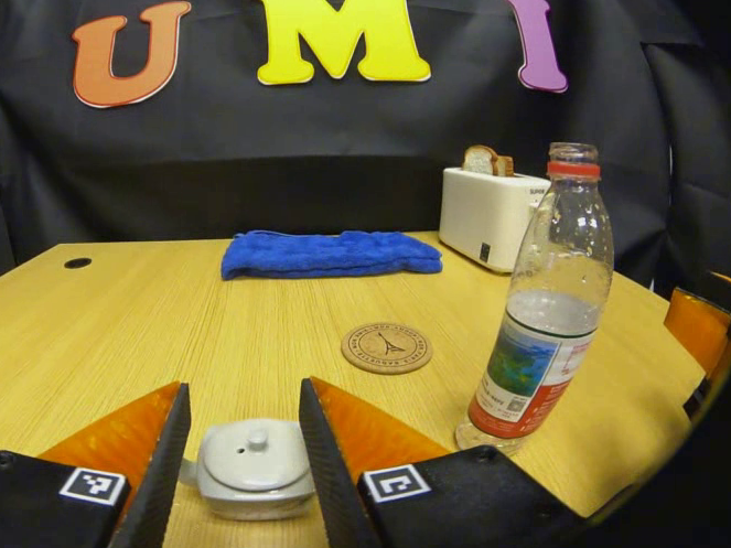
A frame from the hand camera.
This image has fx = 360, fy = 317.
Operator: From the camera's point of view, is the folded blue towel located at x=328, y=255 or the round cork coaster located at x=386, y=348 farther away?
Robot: the folded blue towel
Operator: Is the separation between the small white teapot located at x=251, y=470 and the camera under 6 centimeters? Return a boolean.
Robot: false
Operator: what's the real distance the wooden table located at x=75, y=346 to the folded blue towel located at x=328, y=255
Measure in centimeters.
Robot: 36.4 centimeters
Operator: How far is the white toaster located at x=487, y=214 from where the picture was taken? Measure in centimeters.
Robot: 52.0 centimeters
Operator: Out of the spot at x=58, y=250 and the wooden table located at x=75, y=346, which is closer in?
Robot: the wooden table located at x=75, y=346
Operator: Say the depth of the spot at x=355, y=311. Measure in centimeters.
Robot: 40.2 centimeters
